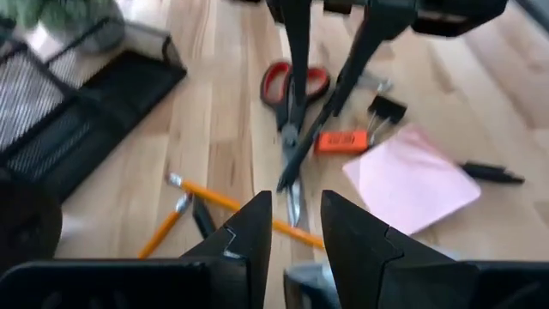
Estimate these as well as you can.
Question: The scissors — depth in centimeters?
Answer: 32.0cm

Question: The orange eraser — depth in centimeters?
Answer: 25.5cm

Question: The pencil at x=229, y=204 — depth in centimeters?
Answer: 24.1cm

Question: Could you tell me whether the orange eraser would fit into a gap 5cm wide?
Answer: yes

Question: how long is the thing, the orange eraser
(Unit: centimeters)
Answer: 4.6cm

